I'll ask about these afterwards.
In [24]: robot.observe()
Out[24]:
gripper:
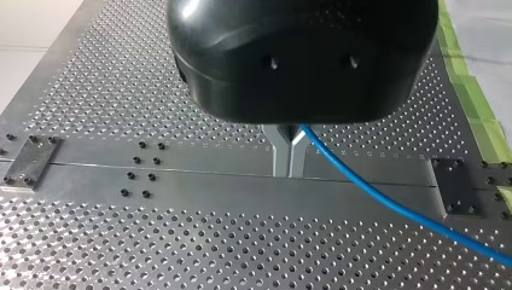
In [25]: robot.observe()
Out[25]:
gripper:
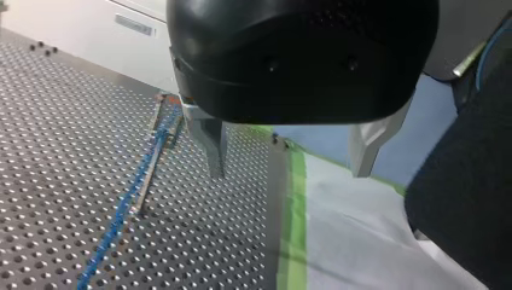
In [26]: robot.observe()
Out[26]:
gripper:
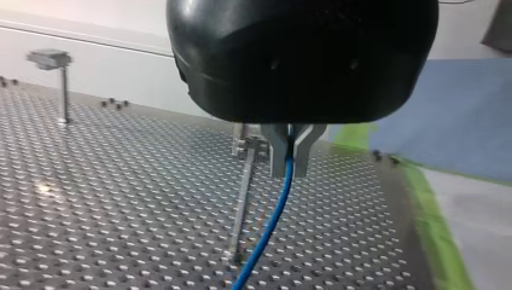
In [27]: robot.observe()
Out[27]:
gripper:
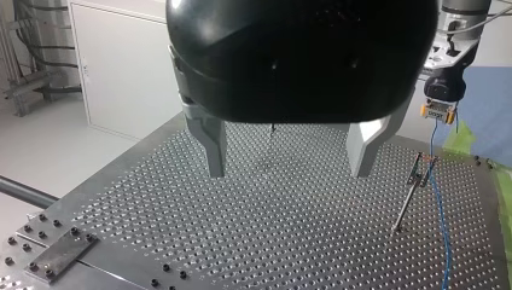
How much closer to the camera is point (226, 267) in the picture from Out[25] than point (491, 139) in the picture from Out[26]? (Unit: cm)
39.1 cm.
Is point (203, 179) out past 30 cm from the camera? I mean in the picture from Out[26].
Yes.
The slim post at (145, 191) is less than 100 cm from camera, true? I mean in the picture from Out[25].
Yes.
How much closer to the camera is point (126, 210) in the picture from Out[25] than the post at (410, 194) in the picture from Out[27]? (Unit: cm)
20.2 cm.
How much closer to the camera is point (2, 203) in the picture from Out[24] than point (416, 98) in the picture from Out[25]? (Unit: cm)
63.8 cm.
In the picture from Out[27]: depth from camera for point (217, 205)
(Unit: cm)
70.4 cm.
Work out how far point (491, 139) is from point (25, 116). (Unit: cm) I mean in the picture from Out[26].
93.8 cm.
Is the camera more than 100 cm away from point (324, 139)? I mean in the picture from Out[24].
No.
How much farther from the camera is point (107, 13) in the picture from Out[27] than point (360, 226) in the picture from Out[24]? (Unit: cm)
118.8 cm.
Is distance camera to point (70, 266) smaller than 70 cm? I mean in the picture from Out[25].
Yes.
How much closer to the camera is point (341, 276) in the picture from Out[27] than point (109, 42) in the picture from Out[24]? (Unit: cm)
15.9 cm.
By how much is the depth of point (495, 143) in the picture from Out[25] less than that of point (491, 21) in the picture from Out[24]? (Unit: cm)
23.4 cm.
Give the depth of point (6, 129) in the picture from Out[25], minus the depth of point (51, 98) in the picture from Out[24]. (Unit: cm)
-14.1 cm.
